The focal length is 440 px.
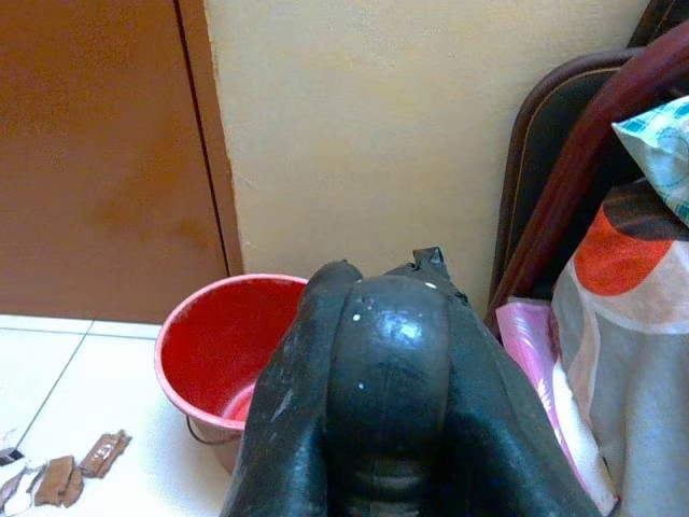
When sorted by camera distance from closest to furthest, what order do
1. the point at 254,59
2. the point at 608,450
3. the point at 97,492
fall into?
the point at 608,450 → the point at 254,59 → the point at 97,492

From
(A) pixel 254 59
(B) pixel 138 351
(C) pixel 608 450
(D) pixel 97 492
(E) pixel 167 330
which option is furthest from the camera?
(B) pixel 138 351

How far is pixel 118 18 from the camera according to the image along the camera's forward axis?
1.835 ft

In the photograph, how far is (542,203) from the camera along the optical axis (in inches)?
21.78

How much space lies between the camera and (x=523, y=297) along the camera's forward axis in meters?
0.631

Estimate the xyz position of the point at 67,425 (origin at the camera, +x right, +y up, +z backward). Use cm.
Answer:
(-52.4, -33.0, -81.8)

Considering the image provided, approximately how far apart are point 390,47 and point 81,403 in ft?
2.795

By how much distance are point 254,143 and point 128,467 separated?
0.609 m

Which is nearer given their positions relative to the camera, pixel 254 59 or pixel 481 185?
pixel 254 59

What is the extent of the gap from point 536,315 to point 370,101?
0.372 metres

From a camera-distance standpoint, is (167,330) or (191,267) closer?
(167,330)

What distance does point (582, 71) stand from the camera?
51.4cm

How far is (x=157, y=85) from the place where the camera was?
0.619 m

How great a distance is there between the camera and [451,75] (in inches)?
22.43

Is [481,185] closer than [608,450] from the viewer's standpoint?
No

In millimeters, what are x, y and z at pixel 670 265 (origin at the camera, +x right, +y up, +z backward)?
(296, -13, -397)

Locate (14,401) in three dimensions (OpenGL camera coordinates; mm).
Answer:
(-647, -293, -850)

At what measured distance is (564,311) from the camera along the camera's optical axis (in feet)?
1.771

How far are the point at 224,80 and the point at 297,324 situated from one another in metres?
0.613

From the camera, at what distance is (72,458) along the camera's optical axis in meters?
0.772

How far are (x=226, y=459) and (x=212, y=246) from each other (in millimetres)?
369

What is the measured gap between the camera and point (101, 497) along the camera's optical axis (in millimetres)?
734

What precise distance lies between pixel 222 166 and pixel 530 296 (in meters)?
0.511
